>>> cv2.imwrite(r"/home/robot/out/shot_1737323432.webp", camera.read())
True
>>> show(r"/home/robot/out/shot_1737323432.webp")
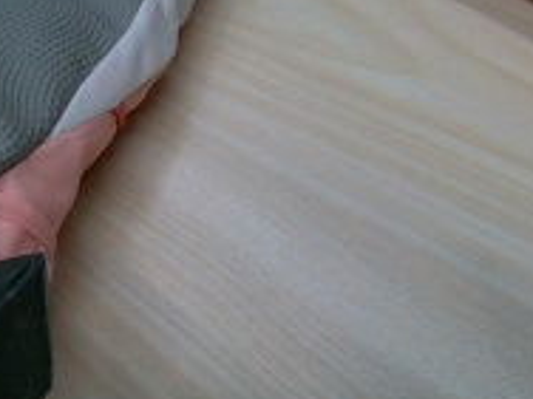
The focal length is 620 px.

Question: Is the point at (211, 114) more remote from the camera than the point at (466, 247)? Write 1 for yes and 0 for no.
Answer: 1

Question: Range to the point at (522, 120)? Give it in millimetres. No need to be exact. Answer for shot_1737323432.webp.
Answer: 163

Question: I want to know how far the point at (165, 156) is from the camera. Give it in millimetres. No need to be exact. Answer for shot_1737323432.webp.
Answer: 163

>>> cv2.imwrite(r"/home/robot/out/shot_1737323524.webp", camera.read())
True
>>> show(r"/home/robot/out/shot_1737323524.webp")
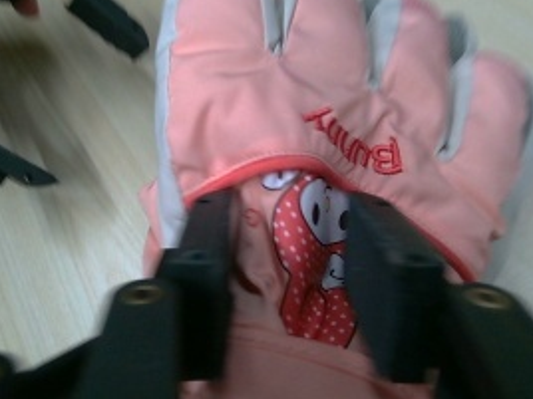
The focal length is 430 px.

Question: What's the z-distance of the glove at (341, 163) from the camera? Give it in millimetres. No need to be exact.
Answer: 120

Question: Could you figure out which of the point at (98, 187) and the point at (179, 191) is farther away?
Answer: point at (98, 187)

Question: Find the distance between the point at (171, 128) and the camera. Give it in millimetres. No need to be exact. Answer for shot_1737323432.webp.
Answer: 168

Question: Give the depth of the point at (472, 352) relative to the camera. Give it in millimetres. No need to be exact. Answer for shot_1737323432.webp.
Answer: 130

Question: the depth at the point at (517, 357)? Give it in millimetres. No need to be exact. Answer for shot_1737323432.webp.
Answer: 128

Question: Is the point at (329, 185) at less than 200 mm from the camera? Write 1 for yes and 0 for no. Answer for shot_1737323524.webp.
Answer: 1

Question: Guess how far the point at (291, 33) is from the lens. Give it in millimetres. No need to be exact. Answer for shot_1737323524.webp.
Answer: 142

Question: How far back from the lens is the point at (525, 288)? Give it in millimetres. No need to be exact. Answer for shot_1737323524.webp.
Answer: 154

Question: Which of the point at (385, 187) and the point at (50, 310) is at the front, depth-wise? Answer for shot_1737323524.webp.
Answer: point at (385, 187)

